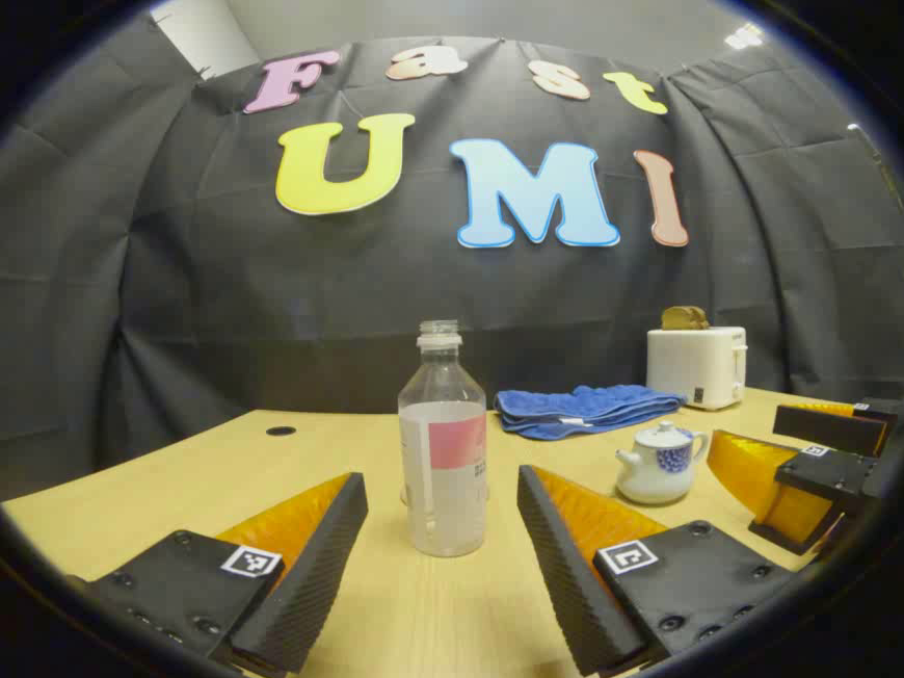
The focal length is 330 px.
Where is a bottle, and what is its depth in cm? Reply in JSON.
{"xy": [444, 405], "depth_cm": 20.4}
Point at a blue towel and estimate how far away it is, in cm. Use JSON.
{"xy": [591, 410], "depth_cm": 52.6}
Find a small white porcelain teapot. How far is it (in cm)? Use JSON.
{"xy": [656, 477], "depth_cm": 23.0}
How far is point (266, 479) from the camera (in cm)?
34.5
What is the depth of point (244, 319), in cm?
65.4
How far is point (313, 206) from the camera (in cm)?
65.9
